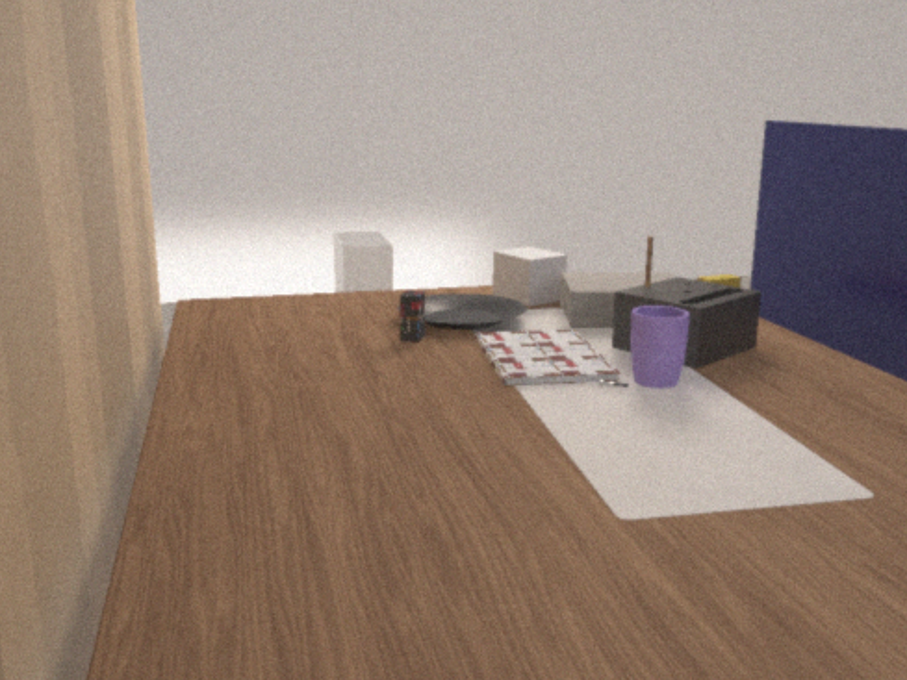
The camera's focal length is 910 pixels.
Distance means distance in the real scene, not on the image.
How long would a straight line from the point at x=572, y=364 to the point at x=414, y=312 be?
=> 228mm
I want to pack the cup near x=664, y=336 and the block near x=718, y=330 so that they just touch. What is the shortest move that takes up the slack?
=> 45mm
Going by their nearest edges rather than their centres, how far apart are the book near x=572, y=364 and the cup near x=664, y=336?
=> 14mm
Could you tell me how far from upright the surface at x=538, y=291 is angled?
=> 0 degrees
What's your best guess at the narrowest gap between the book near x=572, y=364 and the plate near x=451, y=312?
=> 18mm
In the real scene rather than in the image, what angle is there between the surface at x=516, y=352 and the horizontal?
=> 0 degrees
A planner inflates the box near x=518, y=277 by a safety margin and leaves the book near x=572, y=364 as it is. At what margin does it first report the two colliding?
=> 176mm
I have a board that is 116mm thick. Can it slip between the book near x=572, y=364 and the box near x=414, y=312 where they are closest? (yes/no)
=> no
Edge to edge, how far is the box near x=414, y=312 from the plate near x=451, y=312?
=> 10mm
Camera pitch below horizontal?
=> 15 degrees
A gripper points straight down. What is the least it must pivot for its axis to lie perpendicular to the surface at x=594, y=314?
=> 90 degrees
